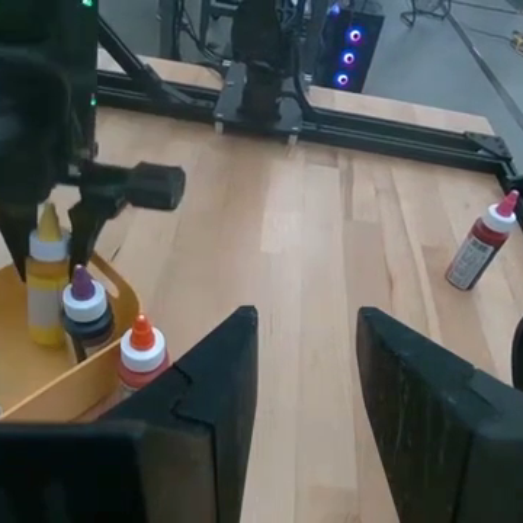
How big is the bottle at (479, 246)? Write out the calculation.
Real size ≈ 11.7 cm
Edges: (454, 286), (516, 191)
Apparent size = √((516 − 454)² + (286 − 191)²) = 113 px
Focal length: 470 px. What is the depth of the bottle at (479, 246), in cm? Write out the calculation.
Depth = focal length × real size / apparent size = 470 × 11.7 / 113 = 48.7 cm
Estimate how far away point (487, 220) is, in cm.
46.8
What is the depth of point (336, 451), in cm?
36.0
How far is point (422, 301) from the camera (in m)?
0.49
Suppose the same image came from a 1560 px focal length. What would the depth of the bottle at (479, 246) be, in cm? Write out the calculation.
Depth = focal length × real size / apparent size = 1560 × 11.7 / 113 = 161.5 cm
